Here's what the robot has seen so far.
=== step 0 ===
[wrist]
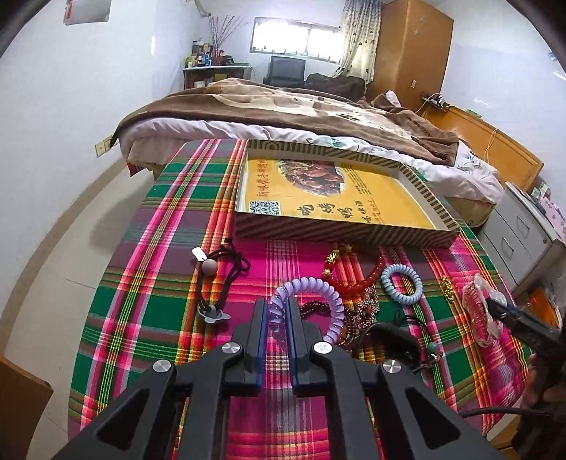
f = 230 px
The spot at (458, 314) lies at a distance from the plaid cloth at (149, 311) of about 13.0 in.
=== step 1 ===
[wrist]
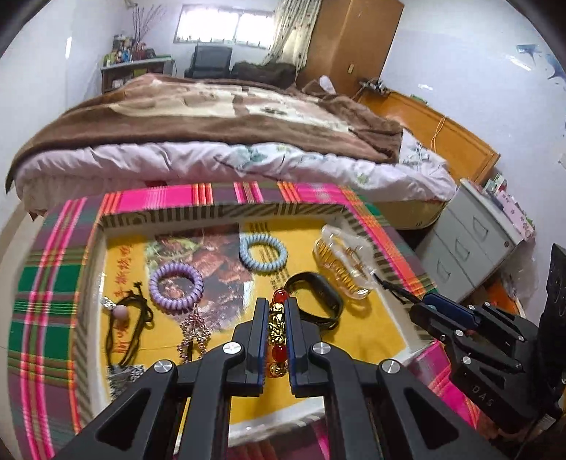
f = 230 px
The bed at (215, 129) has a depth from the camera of 25.1 in.
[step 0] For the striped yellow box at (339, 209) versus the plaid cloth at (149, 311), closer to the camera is the plaid cloth.
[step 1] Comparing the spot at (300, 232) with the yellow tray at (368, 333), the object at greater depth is the spot at (300, 232).
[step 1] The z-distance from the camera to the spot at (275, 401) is 5.6 in.
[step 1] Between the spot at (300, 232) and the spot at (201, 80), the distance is 70.1 in.
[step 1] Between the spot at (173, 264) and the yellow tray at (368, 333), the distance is 8.5 in.
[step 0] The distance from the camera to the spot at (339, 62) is 87.6 in.
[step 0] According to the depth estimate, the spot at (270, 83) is 90.8 in from the camera.
